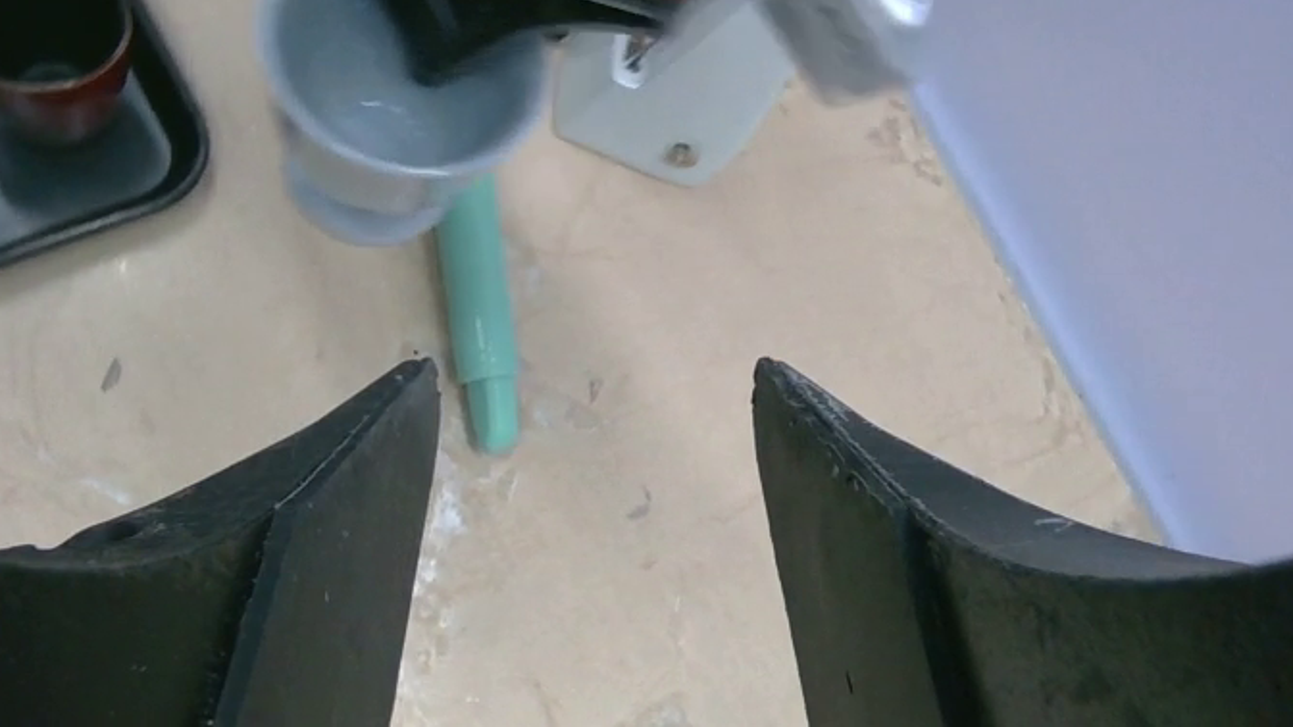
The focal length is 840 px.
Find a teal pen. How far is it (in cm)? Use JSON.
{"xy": [470, 227], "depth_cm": 42.9}
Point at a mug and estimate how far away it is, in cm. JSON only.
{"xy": [333, 68], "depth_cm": 27.0}
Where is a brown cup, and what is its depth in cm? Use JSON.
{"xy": [24, 4], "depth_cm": 34.4}
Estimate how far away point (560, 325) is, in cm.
47.2
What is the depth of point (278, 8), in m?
0.24
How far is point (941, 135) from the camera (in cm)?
65.6
